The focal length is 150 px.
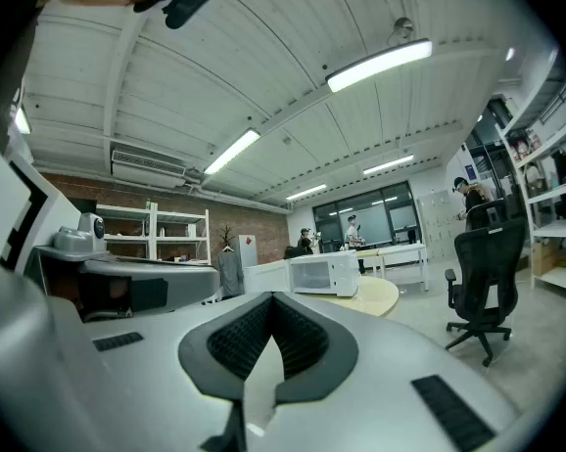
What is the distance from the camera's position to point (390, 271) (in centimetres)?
361.2

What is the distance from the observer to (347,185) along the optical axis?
15.717 ft

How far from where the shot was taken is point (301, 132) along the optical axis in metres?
2.241

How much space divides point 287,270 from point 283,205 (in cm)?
460.1

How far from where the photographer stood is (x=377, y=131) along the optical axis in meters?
2.252

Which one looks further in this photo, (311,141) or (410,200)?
(410,200)

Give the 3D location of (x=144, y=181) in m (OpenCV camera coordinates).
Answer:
(-2.628, -0.842, 2.107)

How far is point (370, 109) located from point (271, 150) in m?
1.838

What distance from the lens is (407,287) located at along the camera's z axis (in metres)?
2.293

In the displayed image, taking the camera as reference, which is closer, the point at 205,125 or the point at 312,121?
the point at 205,125

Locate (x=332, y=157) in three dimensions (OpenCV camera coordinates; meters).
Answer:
(1.116, -1.539, 3.064)

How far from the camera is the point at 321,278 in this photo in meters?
0.926

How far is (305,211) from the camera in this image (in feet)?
17.958

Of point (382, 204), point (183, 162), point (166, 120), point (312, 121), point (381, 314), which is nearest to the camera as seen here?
point (381, 314)

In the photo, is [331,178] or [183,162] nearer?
[183,162]

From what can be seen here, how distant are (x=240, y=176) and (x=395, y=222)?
473.3 centimetres

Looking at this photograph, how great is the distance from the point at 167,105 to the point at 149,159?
1112 mm

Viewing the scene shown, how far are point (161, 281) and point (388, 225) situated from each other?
5.333m

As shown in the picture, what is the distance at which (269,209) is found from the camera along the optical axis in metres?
5.123

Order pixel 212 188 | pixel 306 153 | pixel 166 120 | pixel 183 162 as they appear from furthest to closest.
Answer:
pixel 212 188 > pixel 306 153 > pixel 183 162 > pixel 166 120

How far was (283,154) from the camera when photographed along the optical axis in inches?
109.64

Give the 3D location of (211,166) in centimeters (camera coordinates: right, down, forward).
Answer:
(-115.7, -95.7, 214.4)

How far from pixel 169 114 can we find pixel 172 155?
2.566ft
